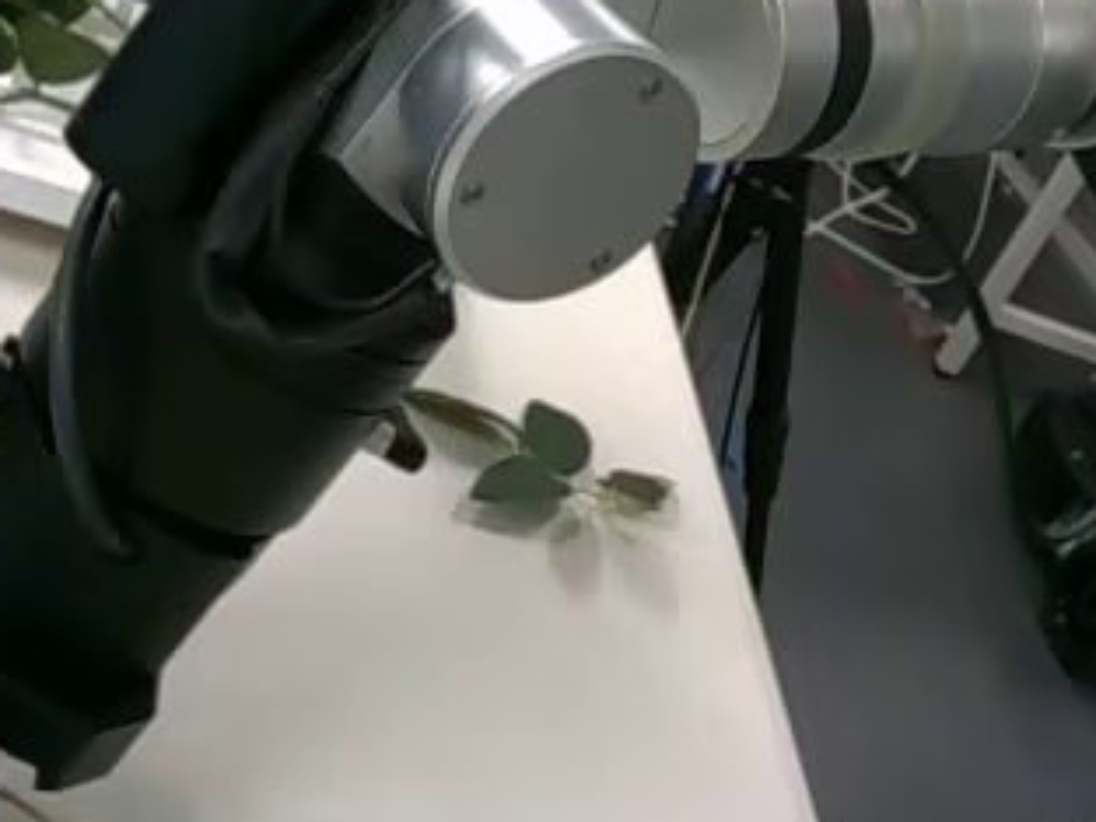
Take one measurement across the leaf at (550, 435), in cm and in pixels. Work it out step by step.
Actual span ≈ 3.8 cm
Endpoints: (523, 418), (588, 461)
Span in the image = √((588 - 523)² + (461 - 418)²) = 78 px
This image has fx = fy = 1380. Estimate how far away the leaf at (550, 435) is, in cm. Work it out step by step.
Depth = focal length · actual span / span in the image = 1380 · 3.8 / 78 = 67.2 cm
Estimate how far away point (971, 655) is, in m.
2.013
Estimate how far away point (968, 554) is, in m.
2.248
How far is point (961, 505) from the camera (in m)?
2.391
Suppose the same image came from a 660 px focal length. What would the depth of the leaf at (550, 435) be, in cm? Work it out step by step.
Depth = focal length · actual span / span in the image = 660 · 3.8 / 78 = 32.2 cm
